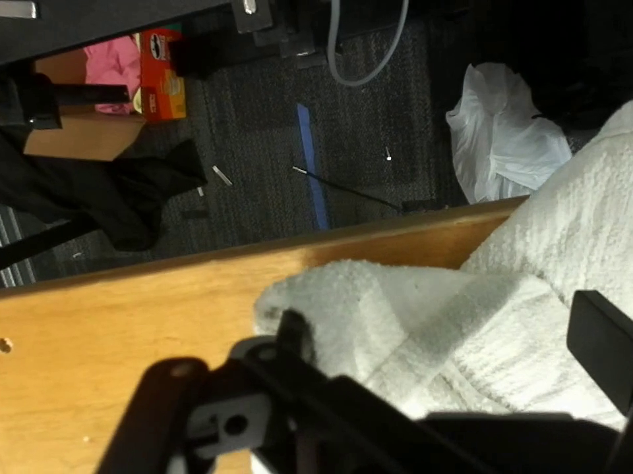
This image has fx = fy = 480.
<question>At what distance from the camera does the bench at pixel (92, 355) appear? [inches] Digits only.</question>
<answer>10.3</answer>
<question>So how far away from us is the point at (328, 178) in this picture? [inches] Digits only.</question>
<answer>47.3</answer>
<question>What is the depth value of the point at (400, 299)? [inches] Digits only.</question>
<answer>7.2</answer>
